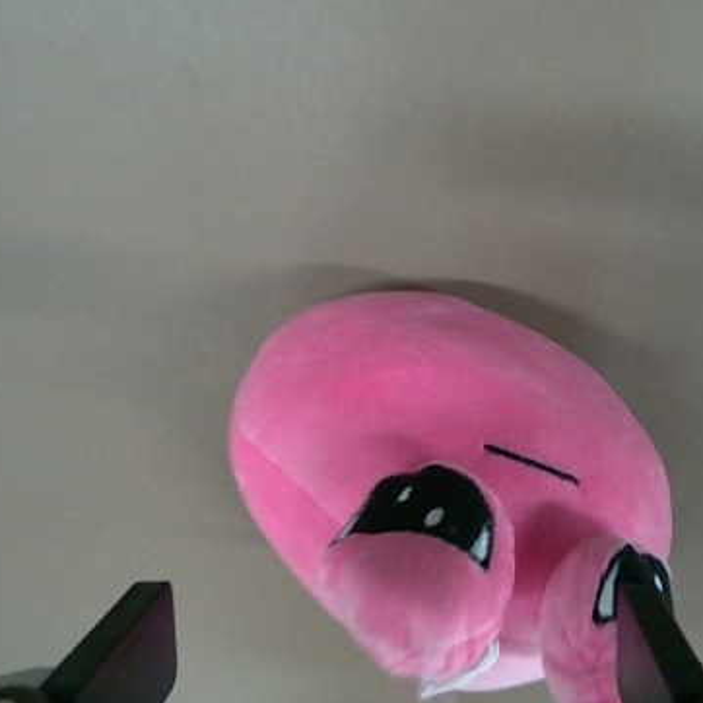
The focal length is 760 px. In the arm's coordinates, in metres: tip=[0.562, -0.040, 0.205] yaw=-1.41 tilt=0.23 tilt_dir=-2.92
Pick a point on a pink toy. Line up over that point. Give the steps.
Pink toy: pixel (447, 476)
Where the gripper would land: (400, 547)
Error right in the picture ~ 0.012 m
Error up in the picture ~ 0.007 m
Picture right, in the arm's axes = (cos(yaw), sin(yaw)) = (cos(-1.41), sin(-1.41)) = (0.160, -0.987)
Picture up, in the arm's axes = (-sin(yaw), cos(yaw)) = (0.987, 0.160)
Move = error right * picture right + error up * picture up = 0.012 * (0.160, -0.987) + 0.007 * (0.987, 0.160) = (0.009, -0.011) m
Target = tip + move = (0.562, -0.040) + (0.009, -0.011) = (0.571, -0.051) m
Distance to move = sqrt(0.009**2 + (-0.011)**2) = 0.014 m
Already lined up (within 0.02 m)? 0.014 < 0.02, so yes
